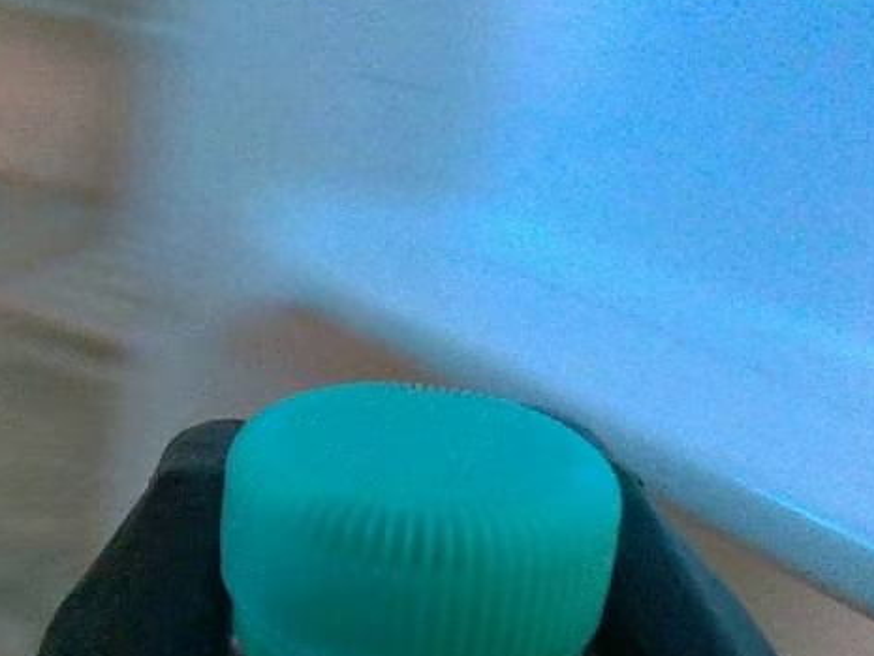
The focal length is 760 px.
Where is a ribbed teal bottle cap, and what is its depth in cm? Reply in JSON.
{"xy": [420, 538], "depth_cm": 5.7}
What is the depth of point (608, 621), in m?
0.062
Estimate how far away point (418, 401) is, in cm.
7.4
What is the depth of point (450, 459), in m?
0.065
